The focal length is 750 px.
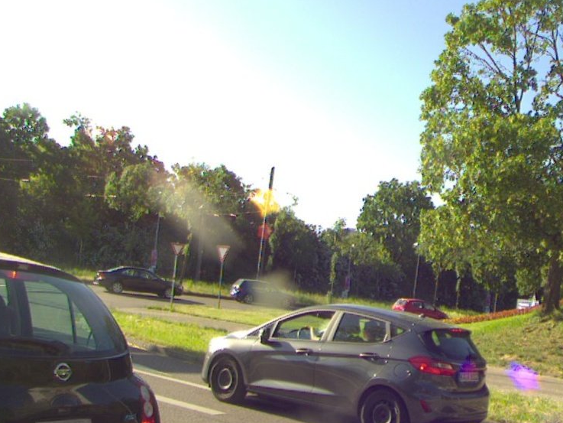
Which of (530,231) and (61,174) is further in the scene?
(61,174)

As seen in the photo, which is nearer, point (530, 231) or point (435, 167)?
point (530, 231)

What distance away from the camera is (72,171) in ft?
254

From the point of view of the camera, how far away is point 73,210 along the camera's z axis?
7296 centimetres

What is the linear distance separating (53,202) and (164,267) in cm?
1208

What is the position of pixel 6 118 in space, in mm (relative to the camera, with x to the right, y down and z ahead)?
(-26148, -8252, 77475)

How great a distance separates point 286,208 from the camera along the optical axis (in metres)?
63.8

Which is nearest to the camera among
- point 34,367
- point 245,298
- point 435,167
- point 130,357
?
point 34,367

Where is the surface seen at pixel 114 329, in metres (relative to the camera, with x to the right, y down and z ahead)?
(-0.97, 0.67, 4.50)

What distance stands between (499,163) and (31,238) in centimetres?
6111

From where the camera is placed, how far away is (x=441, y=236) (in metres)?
24.1

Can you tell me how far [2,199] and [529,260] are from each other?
46.6m

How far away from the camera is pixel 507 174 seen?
19.1 m

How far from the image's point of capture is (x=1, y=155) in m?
68.3

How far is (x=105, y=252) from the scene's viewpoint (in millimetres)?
75873

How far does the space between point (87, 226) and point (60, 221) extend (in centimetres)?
426

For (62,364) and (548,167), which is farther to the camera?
(548,167)

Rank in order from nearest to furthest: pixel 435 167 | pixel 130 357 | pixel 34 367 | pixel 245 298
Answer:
1. pixel 34 367
2. pixel 130 357
3. pixel 435 167
4. pixel 245 298

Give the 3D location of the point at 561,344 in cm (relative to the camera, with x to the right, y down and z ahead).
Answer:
(783, 354, 2016)

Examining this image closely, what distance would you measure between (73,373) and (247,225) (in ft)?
242

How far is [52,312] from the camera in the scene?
420cm

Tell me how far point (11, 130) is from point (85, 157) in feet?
23.3

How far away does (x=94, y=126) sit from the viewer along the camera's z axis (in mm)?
79992
